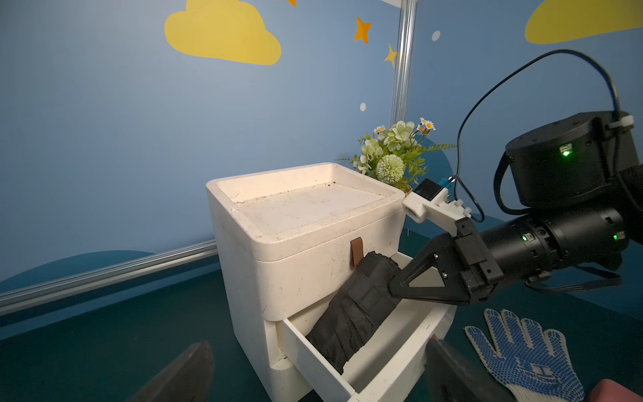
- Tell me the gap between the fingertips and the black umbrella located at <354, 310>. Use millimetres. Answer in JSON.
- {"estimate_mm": 175}
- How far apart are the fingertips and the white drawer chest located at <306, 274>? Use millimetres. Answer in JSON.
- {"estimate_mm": 145}
